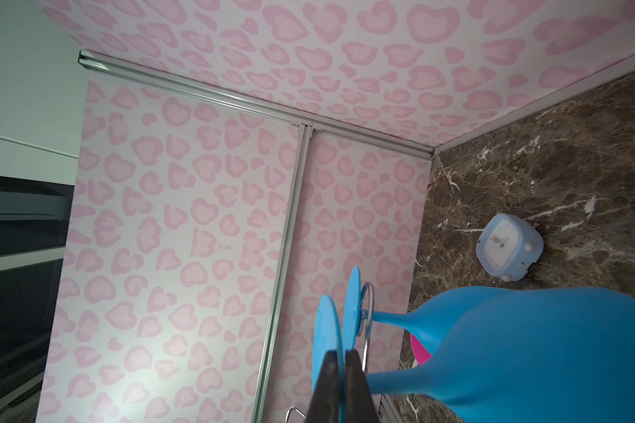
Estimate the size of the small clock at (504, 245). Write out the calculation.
Physical size ≈ 9.2 cm
Edge pixels: (483, 231), (532, 263)
Size in the image = √((532 - 483)² + (263 - 231)²) = 59 px
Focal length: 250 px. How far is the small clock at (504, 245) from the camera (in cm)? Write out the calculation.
Depth = focal length × physical size / size in the image = 250 × 9.2 / 59 = 39.0 cm
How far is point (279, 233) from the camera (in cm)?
73.8
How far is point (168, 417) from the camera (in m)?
0.696
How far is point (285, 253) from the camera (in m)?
0.712
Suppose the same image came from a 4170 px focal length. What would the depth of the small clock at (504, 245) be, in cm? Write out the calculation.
Depth = focal length × physical size / size in the image = 4170 × 9.2 / 59 = 650.2 cm
